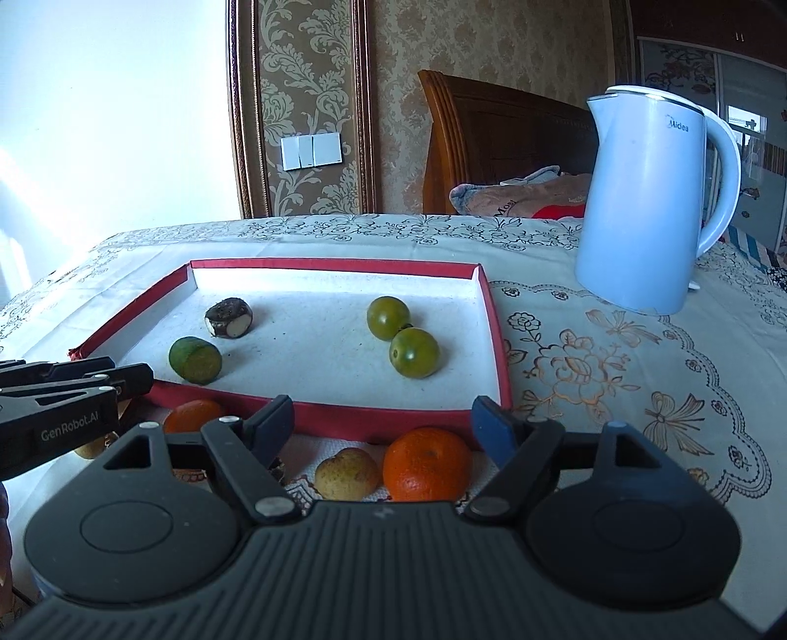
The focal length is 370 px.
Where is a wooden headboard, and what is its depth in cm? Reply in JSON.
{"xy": [493, 134], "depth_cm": 120.4}
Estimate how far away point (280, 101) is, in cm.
81.1
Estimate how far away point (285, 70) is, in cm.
77.9
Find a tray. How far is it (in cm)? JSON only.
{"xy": [310, 347], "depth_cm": 28.3}
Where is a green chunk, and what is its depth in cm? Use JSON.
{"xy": [195, 358], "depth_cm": 23.1}
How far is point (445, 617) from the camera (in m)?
0.034
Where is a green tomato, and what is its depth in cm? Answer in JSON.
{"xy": [413, 352], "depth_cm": 23.4}
